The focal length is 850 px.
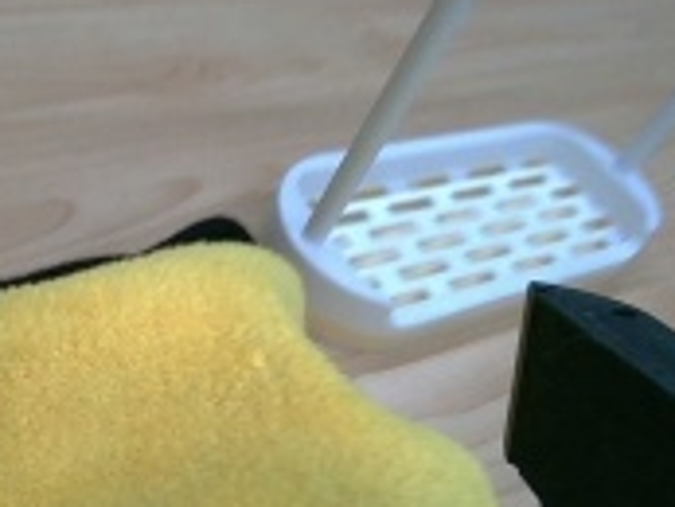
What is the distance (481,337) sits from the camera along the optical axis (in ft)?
1.000

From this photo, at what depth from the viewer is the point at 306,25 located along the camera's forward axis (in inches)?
16.02

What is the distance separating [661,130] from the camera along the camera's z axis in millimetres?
349

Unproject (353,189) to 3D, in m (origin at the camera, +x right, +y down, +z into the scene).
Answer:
(0.003, -0.018, 0.250)

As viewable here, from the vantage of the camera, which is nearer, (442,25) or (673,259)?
(442,25)

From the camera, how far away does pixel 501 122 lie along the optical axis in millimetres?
409

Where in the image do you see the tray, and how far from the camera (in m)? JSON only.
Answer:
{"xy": [470, 224], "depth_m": 0.326}

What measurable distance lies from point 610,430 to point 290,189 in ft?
0.633

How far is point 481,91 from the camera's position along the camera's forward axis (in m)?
0.424

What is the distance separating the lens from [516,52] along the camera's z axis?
0.464 metres

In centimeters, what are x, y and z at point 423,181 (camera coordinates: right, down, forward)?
(3.0, -2.7, 33.2)

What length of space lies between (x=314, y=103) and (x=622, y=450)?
0.289m

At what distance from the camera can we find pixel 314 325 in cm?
27.1

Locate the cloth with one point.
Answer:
(169,505)

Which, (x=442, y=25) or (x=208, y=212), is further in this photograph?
(x=208, y=212)

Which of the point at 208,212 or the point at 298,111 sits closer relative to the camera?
the point at 208,212

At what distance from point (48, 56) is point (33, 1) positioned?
0.125ft

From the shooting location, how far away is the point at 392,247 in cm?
29.9

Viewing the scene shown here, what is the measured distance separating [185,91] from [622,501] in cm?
27.7
